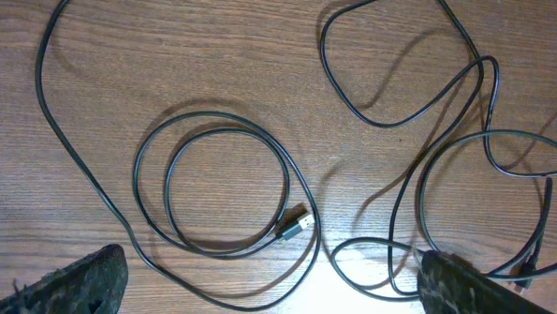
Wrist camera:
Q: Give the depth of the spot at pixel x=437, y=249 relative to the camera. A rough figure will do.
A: It's about 11 inches away.
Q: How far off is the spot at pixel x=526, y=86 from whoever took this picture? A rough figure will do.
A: 11 inches.
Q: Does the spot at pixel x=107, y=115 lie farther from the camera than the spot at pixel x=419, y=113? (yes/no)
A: No
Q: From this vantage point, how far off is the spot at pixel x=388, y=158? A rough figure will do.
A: Roughly 11 inches from the viewpoint.
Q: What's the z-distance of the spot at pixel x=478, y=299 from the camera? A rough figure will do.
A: Close to 3 inches.
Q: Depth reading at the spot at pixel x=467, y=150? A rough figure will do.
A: Roughly 11 inches from the viewpoint.
